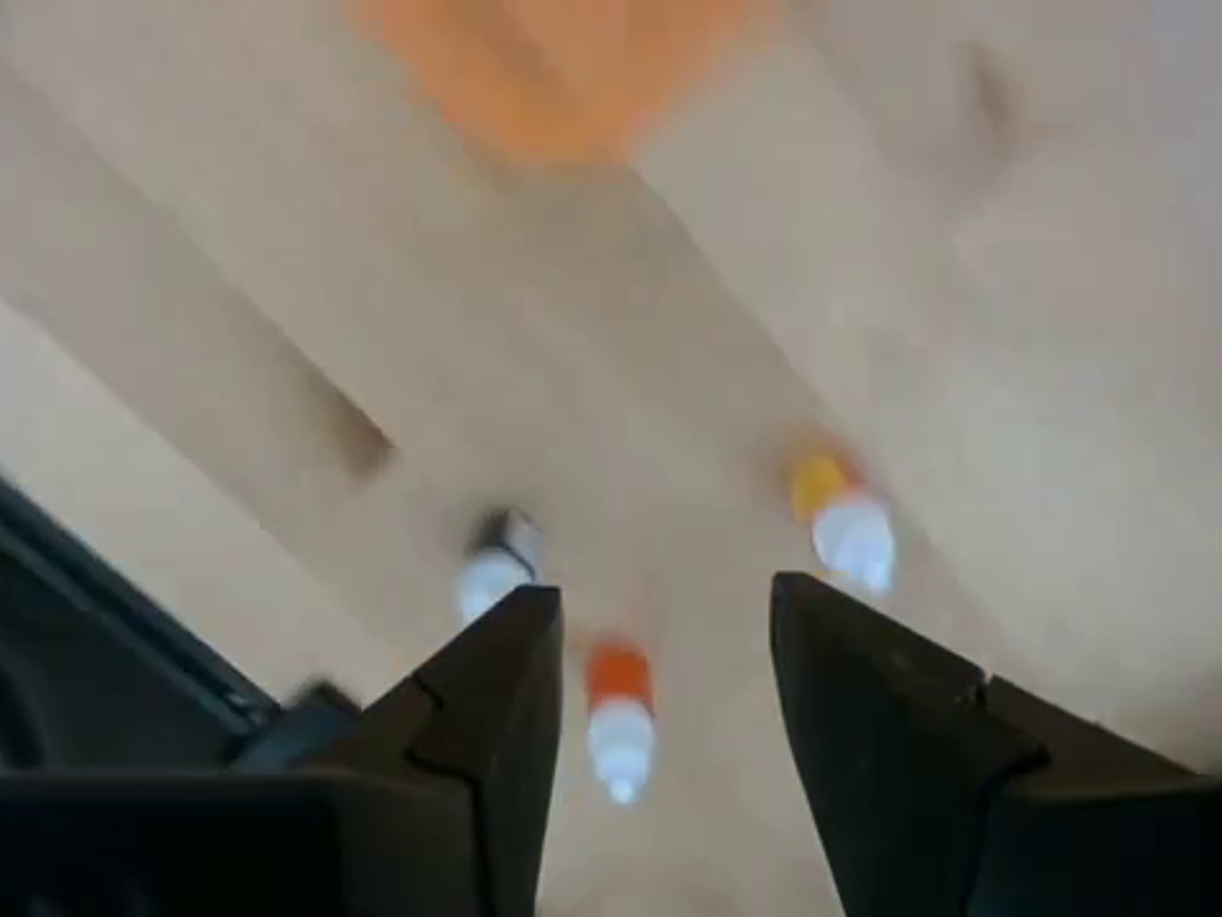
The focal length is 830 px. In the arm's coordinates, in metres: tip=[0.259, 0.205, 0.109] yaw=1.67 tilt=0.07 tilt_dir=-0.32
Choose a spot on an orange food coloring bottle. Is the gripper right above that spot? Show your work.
Orange food coloring bottle: at (619, 714)
Going straight down, the gripper lands at: (643, 357)
Offset right in the picture ≈ -0.004 m
Offset up in the picture ≈ -0.094 m
Picture right, in the arm's axes = (cos(yaw), sin(yaw)) = (cos(1.67), sin(1.67)) = (-0.099, 0.995)
Picture up, in the arm's axes = (-sin(yaw), cos(yaw)) = (-0.995, -0.099)
Move = offset right * picture right + offset up * picture up = -0.004 * (-0.099, 0.995) + (-0.094) * (-0.995, -0.099) = (0.094, 0.005) m
Goal = tip + move = (0.259, 0.205) + (0.094, 0.005) = (0.353, 0.210) m
Length of the move = sqrt(0.094^2 + 0.005^2) = 0.094 m
Lined up (within 0.02 m)? 0.094 >= 0.02, so no
